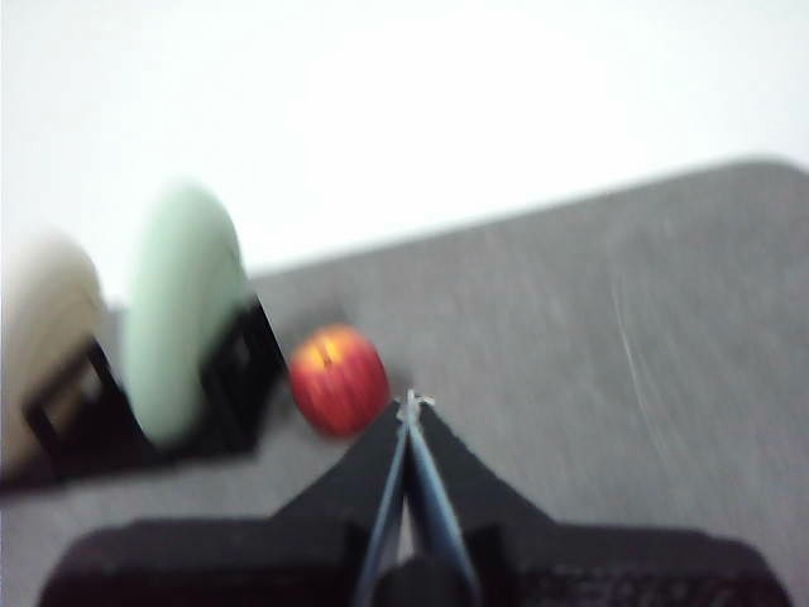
TCP to the red apple along tool axis (inches)	9
the red apple lateral position vs fingertips (inches; use signs: + is left)	+2
